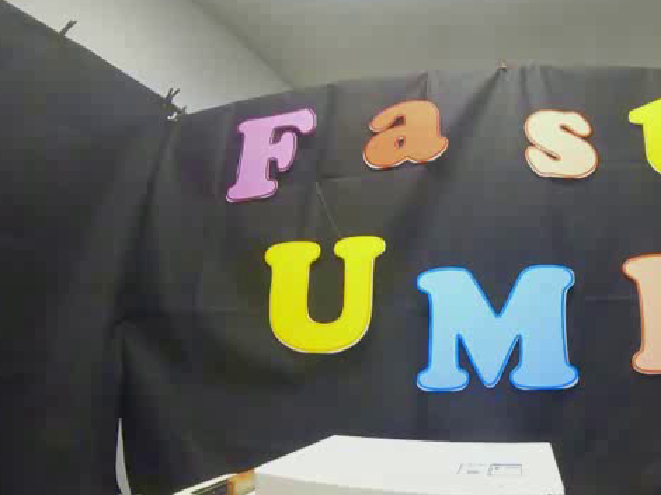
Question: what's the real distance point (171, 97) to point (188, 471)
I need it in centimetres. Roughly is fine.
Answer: 142 cm

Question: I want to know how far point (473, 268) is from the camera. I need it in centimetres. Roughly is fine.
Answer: 97 cm

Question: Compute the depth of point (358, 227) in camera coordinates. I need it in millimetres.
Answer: 1127 mm

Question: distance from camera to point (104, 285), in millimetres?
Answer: 1196 mm

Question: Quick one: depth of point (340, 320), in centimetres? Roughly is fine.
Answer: 105 cm

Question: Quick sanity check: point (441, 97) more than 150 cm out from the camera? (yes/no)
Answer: no

